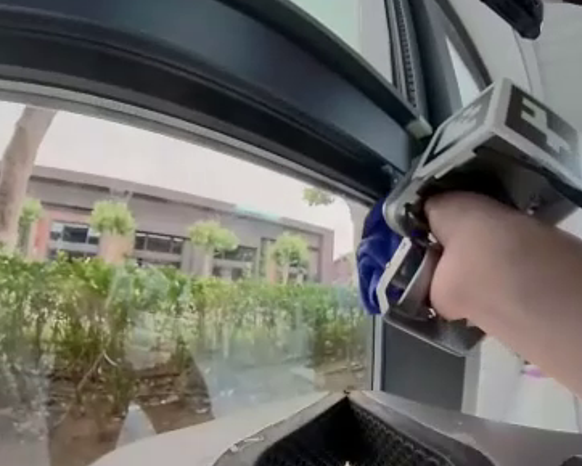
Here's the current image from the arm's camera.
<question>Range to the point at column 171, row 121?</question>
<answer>around 20.3 cm</answer>
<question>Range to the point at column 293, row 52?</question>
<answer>around 18.9 cm</answer>
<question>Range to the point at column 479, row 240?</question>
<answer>around 10.2 cm</answer>
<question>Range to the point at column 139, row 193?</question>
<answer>around 20.8 cm</answer>
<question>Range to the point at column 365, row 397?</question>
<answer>around 8.5 cm</answer>
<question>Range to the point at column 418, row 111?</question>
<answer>around 27.5 cm</answer>
